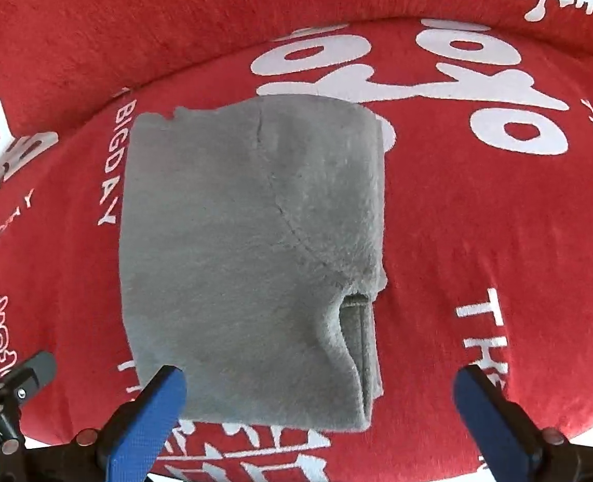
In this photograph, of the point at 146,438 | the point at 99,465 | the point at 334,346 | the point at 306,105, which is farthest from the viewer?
the point at 306,105

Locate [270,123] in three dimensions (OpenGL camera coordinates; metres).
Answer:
(-0.023, 0.099, -0.257)

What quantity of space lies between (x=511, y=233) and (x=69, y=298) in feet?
1.61

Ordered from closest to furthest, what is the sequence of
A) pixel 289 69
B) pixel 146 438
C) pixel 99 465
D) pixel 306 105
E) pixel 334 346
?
pixel 99 465 < pixel 146 438 < pixel 334 346 < pixel 306 105 < pixel 289 69

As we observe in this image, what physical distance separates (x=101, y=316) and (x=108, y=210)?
4.84 inches

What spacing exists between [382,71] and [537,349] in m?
0.32

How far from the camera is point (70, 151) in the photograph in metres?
0.39

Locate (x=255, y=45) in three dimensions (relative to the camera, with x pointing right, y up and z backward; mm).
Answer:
(-57, 255, -358)

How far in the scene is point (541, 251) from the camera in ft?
0.74

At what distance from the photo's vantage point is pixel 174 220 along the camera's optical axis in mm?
241

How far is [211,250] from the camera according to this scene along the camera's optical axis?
0.758 feet

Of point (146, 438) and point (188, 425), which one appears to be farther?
point (188, 425)

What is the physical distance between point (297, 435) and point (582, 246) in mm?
330

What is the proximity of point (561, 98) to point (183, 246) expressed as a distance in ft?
1.48

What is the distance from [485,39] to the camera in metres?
0.30

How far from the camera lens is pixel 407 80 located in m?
0.30

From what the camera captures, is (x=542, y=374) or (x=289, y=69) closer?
(x=542, y=374)

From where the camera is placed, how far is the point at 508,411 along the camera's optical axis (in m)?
0.07

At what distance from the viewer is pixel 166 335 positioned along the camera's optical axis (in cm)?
22.2

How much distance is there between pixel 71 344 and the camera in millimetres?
315

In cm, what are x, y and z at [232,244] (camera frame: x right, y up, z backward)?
(-4.7, -0.2, -23.0)

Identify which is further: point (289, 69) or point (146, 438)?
point (289, 69)

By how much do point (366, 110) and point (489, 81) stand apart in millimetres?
176
